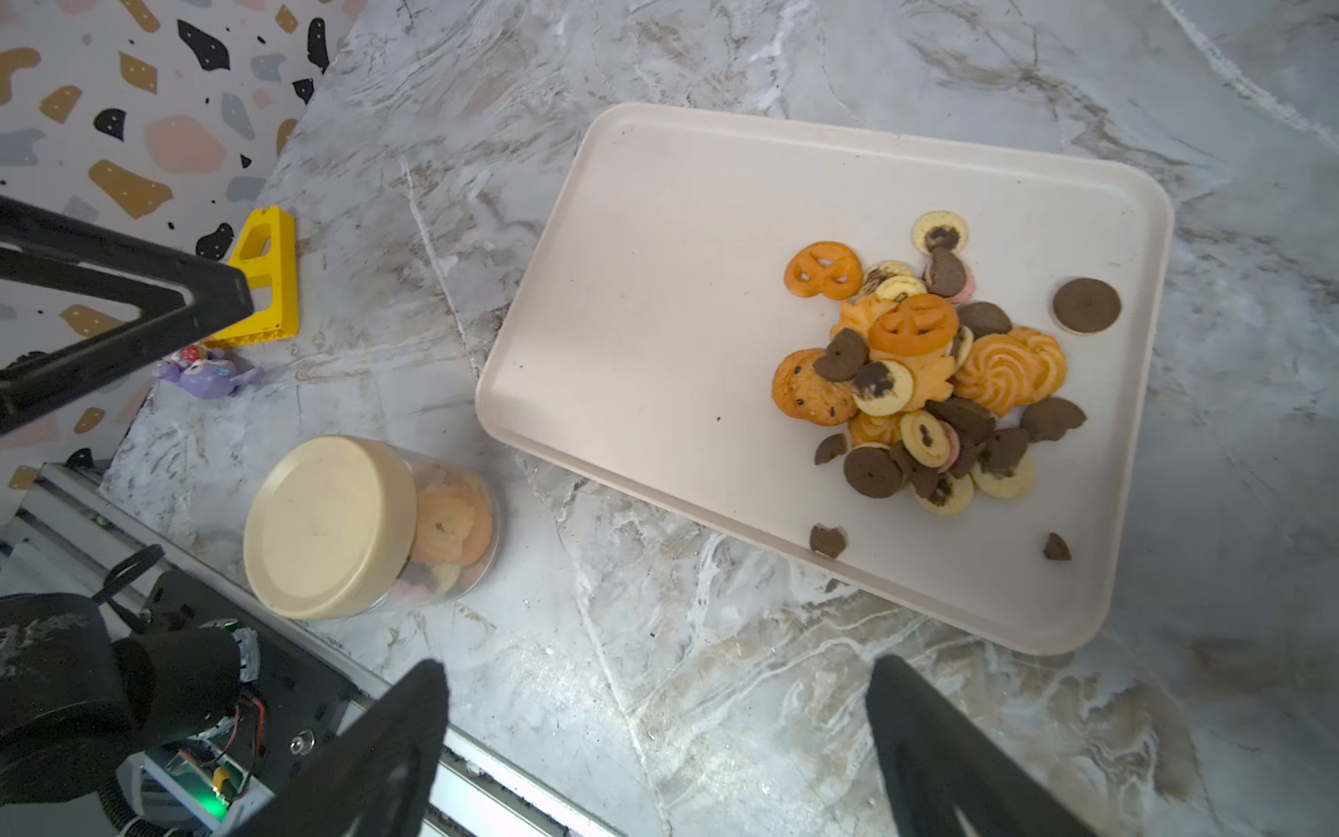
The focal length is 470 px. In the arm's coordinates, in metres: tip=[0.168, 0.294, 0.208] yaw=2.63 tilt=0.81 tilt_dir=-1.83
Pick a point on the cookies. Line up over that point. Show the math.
Cookies: pixel (920, 362)
Going straight down, the gripper lands at: (745, 615)
Error right in the picture: about 0.102 m
Error up in the picture: about 0.124 m
Picture right, in the arm's axes = (cos(yaw), sin(yaw)) = (cos(2.63), sin(2.63)) = (-0.872, 0.490)
Picture up, in the arm's axes = (-sin(yaw), cos(yaw)) = (-0.490, -0.872)
Move = error right * picture right + error up * picture up = 0.102 * (-0.872, 0.490) + 0.124 * (-0.490, -0.872) = (-0.150, -0.058) m
New position = tip + move = (0.168, 0.294) + (-0.150, -0.058) = (0.018, 0.236) m
Length of the move = sqrt((-0.150)^2 + (-0.058)^2) = 0.161 m
Lined up to begin with (within 0.02 m)? 0.161 >= 0.02, so no
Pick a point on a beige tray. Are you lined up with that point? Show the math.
Beige tray: pixel (653, 289)
Going straight down, the gripper lands at: (745, 615)
Error right in the picture: about -0.055 m
Error up in the picture: about 0.202 m
Picture right, in the arm's axes = (cos(yaw), sin(yaw)) = (cos(2.63), sin(2.63)) = (-0.872, 0.490)
Picture up, in the arm's axes = (-sin(yaw), cos(yaw)) = (-0.490, -0.872)
Move = error right * picture right + error up * picture up = -0.055 * (-0.872, 0.490) + 0.202 * (-0.490, -0.872) = (-0.051, -0.203) m
New position = tip + move = (0.168, 0.294) + (-0.051, -0.203) = (0.117, 0.091) m
Length of the move = sqrt((-0.051)^2 + (-0.203)^2) = 0.209 m
Lined up (within 0.02 m)? 0.209 >= 0.02, so no
